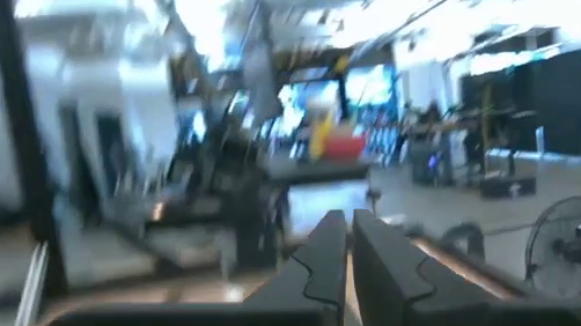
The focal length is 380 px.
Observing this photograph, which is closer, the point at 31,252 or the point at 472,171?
the point at 31,252

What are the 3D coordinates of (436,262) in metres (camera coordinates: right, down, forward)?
(0.028, 0.019, 0.070)

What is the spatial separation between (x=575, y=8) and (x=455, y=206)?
3124 mm

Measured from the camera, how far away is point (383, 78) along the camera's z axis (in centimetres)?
536.2

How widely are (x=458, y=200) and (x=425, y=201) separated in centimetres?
37.8

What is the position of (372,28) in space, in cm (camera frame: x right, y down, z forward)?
(115.6, -189.6, 518.8)

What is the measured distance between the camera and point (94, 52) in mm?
4620

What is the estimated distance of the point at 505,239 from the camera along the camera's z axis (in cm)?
300.0

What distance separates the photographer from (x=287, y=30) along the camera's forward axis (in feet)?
17.184

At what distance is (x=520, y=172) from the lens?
4527mm

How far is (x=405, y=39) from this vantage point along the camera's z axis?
5187 mm

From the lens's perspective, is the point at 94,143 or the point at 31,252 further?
the point at 94,143

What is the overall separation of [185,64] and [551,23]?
4818 millimetres

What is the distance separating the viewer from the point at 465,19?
16.095 feet

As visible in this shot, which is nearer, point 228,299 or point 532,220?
point 228,299

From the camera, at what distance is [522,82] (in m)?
4.548

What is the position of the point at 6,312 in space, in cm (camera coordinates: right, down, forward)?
(-51.5, 27.3, 71.2)

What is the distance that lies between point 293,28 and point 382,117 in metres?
1.796

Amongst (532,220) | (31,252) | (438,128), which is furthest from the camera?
(438,128)

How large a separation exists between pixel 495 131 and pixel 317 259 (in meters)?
5.336

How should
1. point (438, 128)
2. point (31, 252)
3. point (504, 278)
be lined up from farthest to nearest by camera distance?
point (438, 128) → point (31, 252) → point (504, 278)

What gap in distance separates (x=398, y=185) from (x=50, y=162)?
4895 millimetres

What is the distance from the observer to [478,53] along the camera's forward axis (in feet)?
16.165
